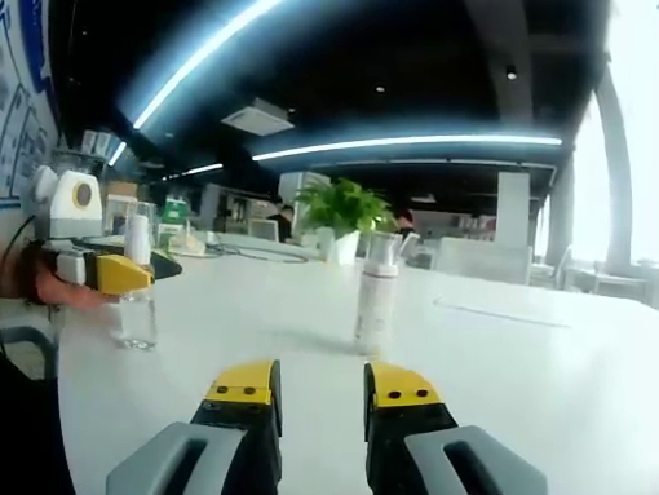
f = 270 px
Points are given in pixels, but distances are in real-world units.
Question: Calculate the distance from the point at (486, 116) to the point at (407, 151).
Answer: Straight line: 174.2 cm.

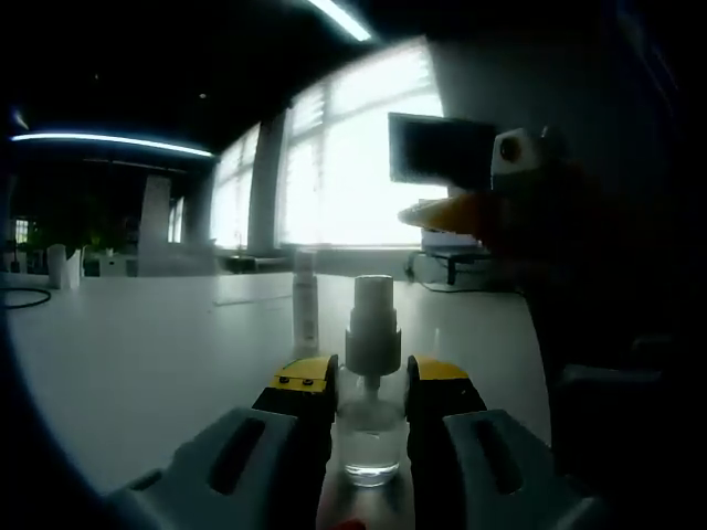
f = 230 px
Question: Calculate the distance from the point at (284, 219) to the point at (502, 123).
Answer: Straight line: 200.0 cm.

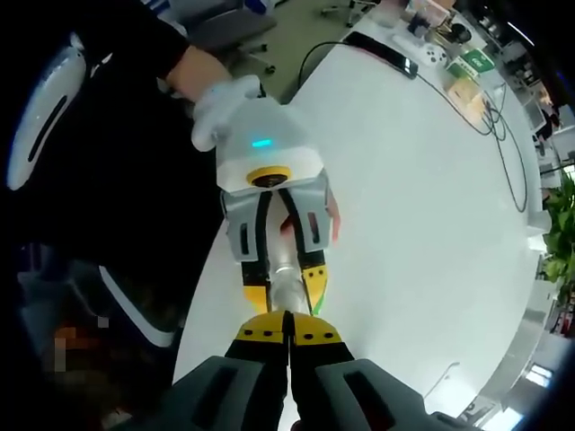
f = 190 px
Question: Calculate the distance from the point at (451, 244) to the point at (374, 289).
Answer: Straight line: 16.9 cm.

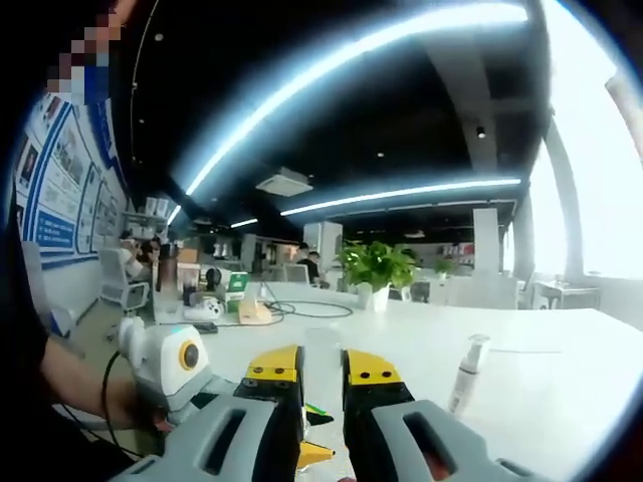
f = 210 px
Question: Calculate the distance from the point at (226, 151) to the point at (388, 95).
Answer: Straight line: 232.3 cm.

